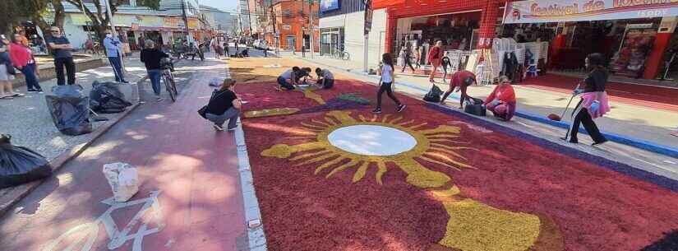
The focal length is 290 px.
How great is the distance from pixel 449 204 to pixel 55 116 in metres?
6.67

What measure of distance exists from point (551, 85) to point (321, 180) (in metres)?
10.8

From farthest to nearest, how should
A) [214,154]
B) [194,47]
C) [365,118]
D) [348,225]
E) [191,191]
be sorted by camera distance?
[194,47]
[365,118]
[214,154]
[191,191]
[348,225]

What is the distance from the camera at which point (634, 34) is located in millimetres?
12164

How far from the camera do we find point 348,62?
21844 millimetres

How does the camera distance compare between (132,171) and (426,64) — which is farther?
(426,64)

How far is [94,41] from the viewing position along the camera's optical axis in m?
26.9

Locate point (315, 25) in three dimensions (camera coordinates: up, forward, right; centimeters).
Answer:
(1293, 3716, -299)

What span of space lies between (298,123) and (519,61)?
9.94 metres

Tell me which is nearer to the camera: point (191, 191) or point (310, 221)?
point (310, 221)

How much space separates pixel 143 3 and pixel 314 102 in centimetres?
1903

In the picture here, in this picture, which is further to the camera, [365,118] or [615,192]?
[365,118]

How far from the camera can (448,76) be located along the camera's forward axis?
12945 millimetres

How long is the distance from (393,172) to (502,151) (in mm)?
2170

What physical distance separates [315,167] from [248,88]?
725 centimetres

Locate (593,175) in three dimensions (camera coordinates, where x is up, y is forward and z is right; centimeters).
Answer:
(-70, 399, 356)

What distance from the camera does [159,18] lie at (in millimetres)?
32031

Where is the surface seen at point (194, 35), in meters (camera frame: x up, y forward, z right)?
(13.45, 42.91, -21.72)

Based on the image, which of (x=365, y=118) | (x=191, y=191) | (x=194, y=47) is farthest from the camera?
(x=194, y=47)

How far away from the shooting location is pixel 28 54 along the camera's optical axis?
8.02 m

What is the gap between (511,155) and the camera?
183 inches

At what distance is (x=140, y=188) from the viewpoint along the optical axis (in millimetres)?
3566

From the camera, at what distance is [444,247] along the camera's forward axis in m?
2.59
